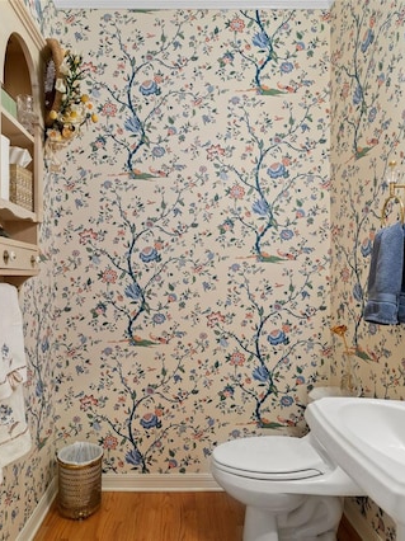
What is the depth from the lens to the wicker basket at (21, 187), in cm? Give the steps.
Opposite edges: (22, 166), (21, 207)
Real span parallel to the image plane ≈ 14.0 cm
Span in pixels = sqrt((22 - 21)^2 + (207 - 166)^2) = 41 px
Focal length ≈ 360 px
Depth = focal length * real span / span in pixels = 360 * 14.0 / 41 = 122.9 cm
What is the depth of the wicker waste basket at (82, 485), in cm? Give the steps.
Opposite edges: (78, 441), (78, 519)
Real span parallel to the image plane ≈ 38.1 cm
Span in pixels = 519 - 441 = 78 px
Depth = focal length * real span / span in pixels = 360 * 38.1 / 78 = 175.8 cm
